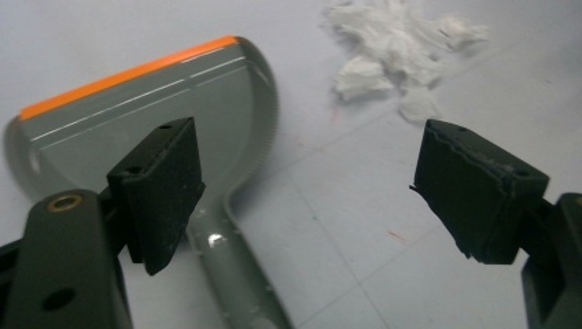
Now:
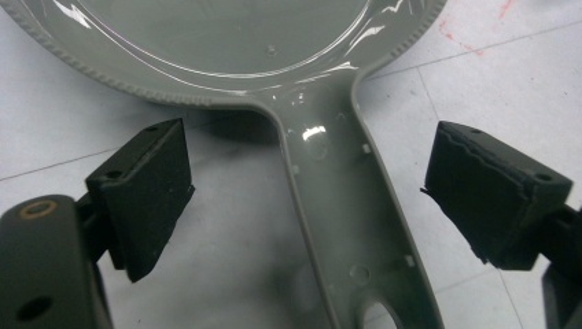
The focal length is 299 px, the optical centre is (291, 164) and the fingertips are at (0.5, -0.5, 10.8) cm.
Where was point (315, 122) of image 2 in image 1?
[215, 231]
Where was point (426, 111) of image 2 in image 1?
[294, 194]
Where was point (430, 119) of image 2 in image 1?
[298, 199]
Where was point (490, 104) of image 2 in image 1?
[334, 180]
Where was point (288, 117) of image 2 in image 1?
[195, 226]
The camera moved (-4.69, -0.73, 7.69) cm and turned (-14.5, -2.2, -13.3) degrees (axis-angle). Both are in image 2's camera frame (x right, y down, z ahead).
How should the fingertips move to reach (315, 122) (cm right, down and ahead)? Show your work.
Match in image 1: (215, 231)
Lens distortion: small
Without the rotation = (215, 231) rotated by (14.5, 2.2, 13.3) degrees = (224, 137)
Parallax in x = 224 - 315 = -91 px
Pixels from centre = 224 - 291 = -67 px
Depth = (focal length × move right - pixels from centre × move ahead) / parallax = (299 × (-4.69) - (-67) × 7.69) / (-91) = (-1402.31 - (-515.23)) / (-91) = -887.08 / (-91) = 9.7 cm
Right of the camera = (x - centre x) × depth / focal length = (315 - 291) × 9.7 / 299 = 0.8 cm
Down from the camera = (y - centre y) × depth / focal length = (122 - 164) × 9.7 / 299 = -1.4 cm
Offset = (right, down, depth) - fingertips = (0.8, -1.4, 9.7) - (0.5, -0.5, 10.8) = (0.3, -0.9, -1.1) cm
Between the fingers? maybe
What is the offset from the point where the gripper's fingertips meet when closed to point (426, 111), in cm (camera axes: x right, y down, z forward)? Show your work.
Match in image 1: (294, 194)
Lens distortion: small
Without the rotation = (294, 194) rotated by (14.5, 2.2, 13.3) degrees = (307, 120)
Parallax in x = 307 - 426 = -119 px
Pixels from centre = 307 - 291 = 16 px
Depth = (focal length × move right - pixels from centre × move ahead) / parallax = (299 × (-4.69) - 16 × 7.69) / (-119) = (-1402.31 - 123.04) / (-119) = -1525.35 / (-119) = 12.8 cm
Right of the camera = (x - centre x) × depth / focal length = (426 - 291) × 12.8 / 299 = 5.8 cm
Down from the camera = (y - centre y) × depth / focal length = (111 - 164) × 12.8 / 299 = -2.3 cm
Offset = (right, down, depth) - fingertips = (5.8, -2.3, 12.8) - (0.5, -0.5, 10.8) = (5.3, -1.8, 2.0) cm
Between the fingers? no
